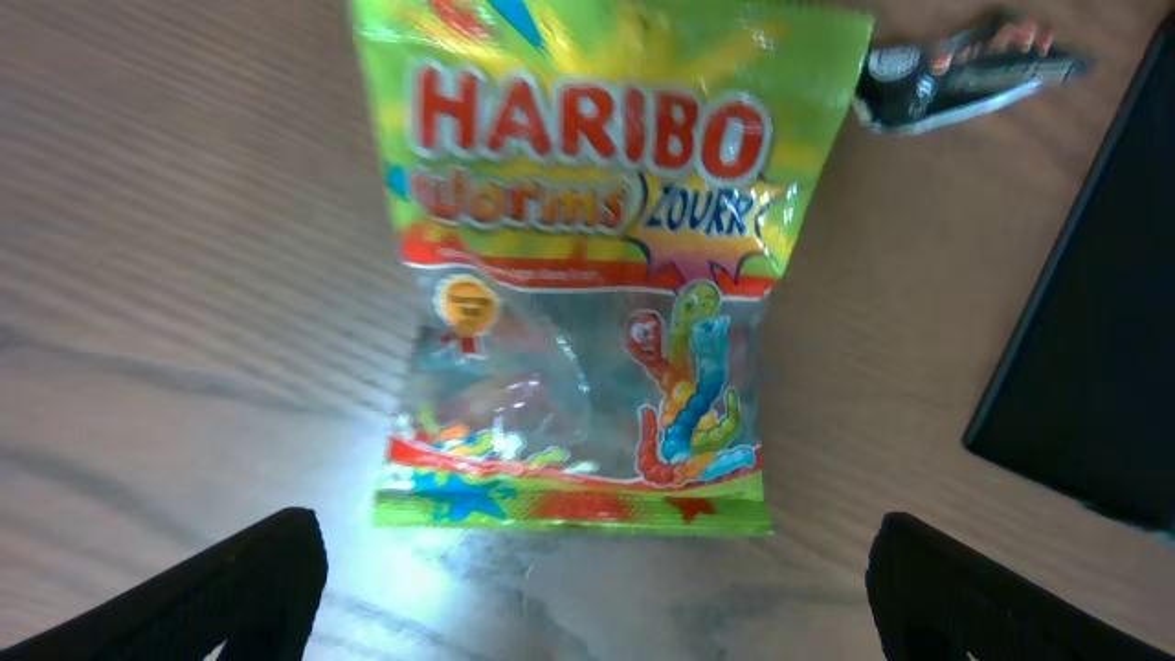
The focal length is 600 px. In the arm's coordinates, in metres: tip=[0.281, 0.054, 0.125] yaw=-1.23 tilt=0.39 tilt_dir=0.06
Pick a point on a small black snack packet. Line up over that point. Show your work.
Small black snack packet: at (937, 83)
Where the gripper would land: (554, 412)
Offset right in the image ≈ 0.130 m
Offset up in the image ≈ 0.110 m
Image right, in the arm's axes = (cos(yaw), sin(yaw)) = (cos(-1.23), sin(-1.23)) = (0.334, -0.942)
Image up, in the arm's axes = (-sin(yaw), cos(yaw)) = (0.942, 0.334)
Move = offset right × image right + offset up × image up = 0.130 × (0.334, -0.942) + 0.110 × (0.942, 0.334) = (0.147, -0.086) m
Goal = tip + move = (0.281, 0.054) + (0.147, -0.086) = (0.428, -0.032) m
Length of the move = √(0.147² + (-0.086)²) = 0.170 m
Already lined up (within 0.02 m)? 0.170 ≥ 0.02, so no
